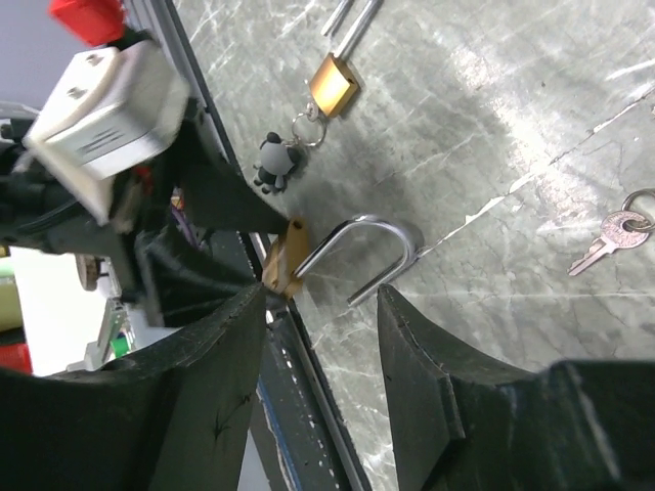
aligned with the brass padlock seen at (290, 250) within 0.04 m? no
Is 0.2 m more than the distance from the fingertips to the key seen at (615, 237)? yes
Still short of the brass padlock seen at (290, 250) after the jaws advance 0.2 m straight ahead? no
